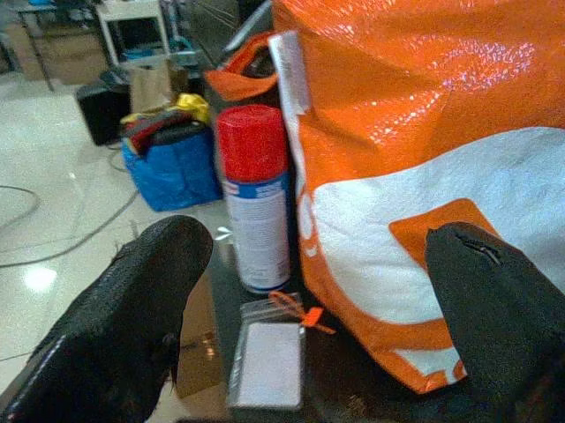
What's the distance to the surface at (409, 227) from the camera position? Around 21.2 centimetres
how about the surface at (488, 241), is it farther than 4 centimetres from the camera Yes
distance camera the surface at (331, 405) Around 30.9 centimetres
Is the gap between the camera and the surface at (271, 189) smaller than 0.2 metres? No
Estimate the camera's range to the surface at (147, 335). Around 6.8 centimetres
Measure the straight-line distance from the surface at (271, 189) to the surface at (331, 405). Around 19.5 centimetres
